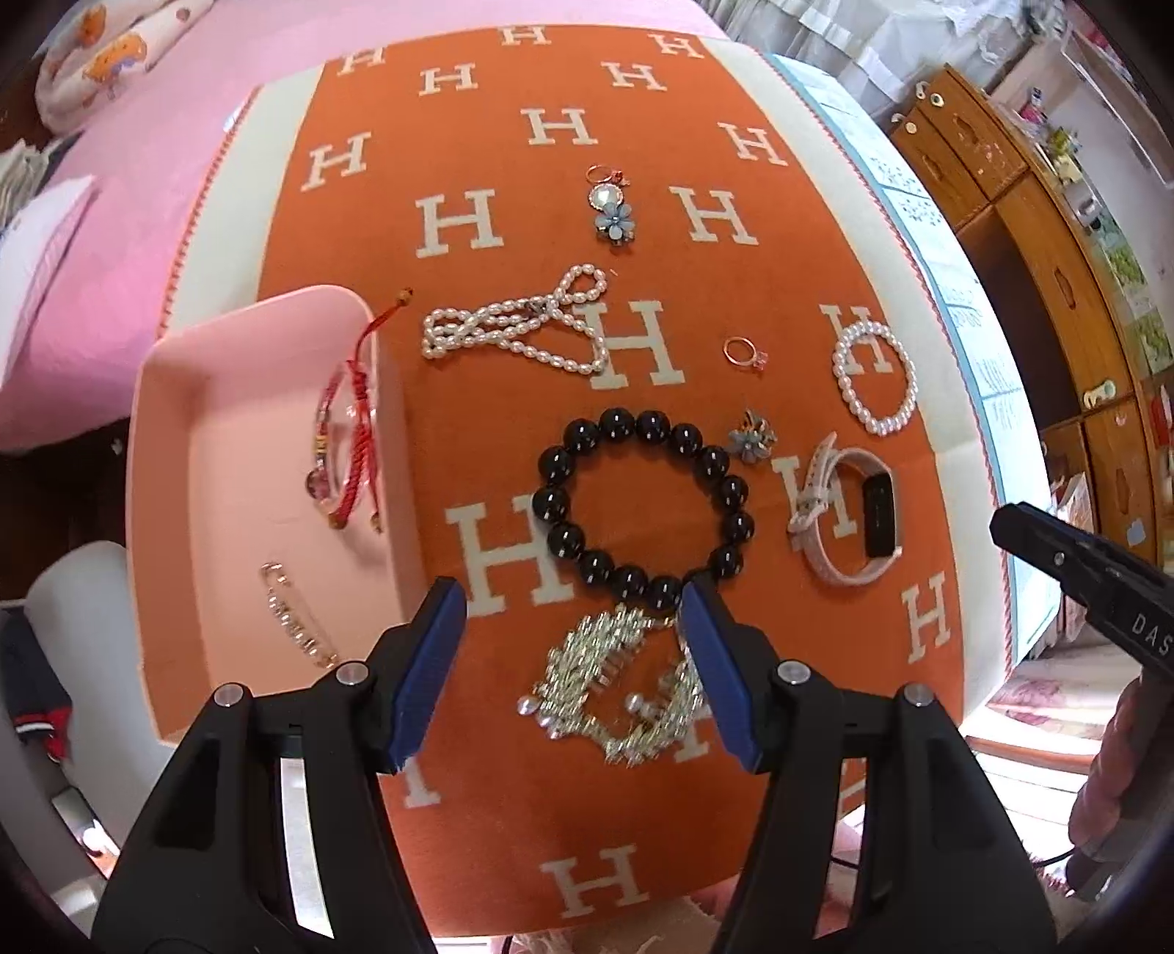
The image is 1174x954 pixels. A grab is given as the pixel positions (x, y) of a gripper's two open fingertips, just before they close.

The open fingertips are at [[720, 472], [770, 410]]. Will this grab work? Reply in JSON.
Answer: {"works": true}

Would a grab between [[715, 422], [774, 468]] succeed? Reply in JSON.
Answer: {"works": true}

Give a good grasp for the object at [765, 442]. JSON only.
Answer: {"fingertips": [[727, 470], [768, 415]]}

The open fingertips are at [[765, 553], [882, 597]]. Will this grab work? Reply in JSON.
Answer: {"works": false, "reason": "slips"}

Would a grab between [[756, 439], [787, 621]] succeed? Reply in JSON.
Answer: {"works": false, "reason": "slips"}

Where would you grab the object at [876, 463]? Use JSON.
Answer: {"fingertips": [[828, 425], [853, 596]]}

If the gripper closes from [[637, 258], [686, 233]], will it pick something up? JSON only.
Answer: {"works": false, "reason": "misses"}

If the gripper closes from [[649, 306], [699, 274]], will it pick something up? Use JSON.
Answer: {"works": false, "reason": "misses"}

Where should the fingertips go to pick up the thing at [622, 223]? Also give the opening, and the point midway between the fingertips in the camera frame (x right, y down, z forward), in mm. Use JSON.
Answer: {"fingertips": [[587, 244], [638, 216]], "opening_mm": 39, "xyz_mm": [20, -125, 222]}

